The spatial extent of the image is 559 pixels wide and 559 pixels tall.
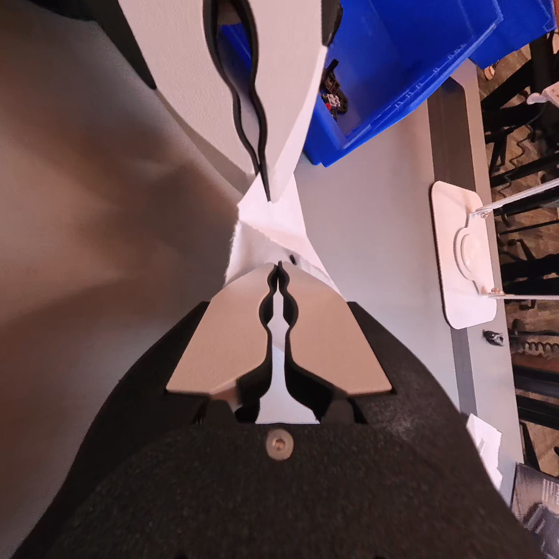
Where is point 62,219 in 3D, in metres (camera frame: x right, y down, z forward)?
(-0.136, -0.037, 0.147)

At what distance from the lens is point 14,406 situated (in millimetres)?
129

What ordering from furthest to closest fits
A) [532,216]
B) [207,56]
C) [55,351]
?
[532,216], [55,351], [207,56]

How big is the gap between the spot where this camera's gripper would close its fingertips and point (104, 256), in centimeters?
11.6

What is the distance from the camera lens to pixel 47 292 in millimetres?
140

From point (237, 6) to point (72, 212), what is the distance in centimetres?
14.5

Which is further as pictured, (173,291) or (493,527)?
(173,291)

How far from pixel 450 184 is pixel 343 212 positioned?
25.9cm

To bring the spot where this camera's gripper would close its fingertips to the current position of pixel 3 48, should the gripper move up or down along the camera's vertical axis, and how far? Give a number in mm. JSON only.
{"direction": "up", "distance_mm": 131}

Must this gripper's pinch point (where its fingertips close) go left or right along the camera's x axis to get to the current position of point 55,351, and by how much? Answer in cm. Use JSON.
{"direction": "left", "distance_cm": 13.2}

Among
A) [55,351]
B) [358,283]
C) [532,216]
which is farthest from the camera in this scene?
[532,216]

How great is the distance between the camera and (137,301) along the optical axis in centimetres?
16.1

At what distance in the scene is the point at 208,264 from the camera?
0.614 feet

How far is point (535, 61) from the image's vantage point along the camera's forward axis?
3.963ft

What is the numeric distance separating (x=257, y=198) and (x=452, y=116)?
512mm

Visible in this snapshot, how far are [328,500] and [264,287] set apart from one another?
7.4 cm

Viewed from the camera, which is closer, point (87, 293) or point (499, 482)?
point (87, 293)

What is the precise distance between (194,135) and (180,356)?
8.1cm

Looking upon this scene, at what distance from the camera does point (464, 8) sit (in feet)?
0.927

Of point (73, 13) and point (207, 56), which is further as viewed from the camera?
point (73, 13)

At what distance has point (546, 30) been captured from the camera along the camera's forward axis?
414mm

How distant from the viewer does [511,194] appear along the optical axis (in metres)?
2.445

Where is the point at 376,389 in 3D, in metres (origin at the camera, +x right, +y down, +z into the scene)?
(0.026, 0.030, 0.064)

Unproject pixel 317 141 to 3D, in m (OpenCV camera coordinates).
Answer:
(0.035, -0.125, 0.214)

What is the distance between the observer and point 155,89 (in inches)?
3.18

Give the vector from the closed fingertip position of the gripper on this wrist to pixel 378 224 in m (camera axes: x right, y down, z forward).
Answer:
(0.124, -0.061, 0.147)

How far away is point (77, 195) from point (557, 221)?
293.8cm
